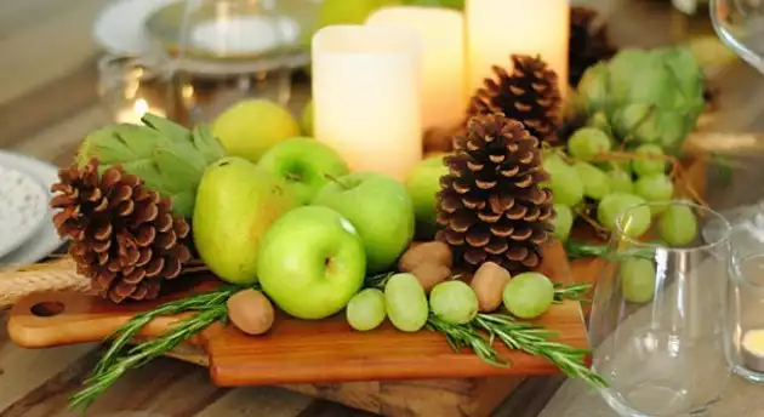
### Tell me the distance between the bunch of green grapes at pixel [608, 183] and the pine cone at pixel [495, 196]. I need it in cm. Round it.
18 cm.

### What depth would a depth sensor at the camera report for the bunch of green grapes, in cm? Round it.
153 cm.

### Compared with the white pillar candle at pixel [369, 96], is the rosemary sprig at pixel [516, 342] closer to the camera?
Yes.

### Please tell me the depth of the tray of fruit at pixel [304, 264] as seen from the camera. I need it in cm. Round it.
133 cm.

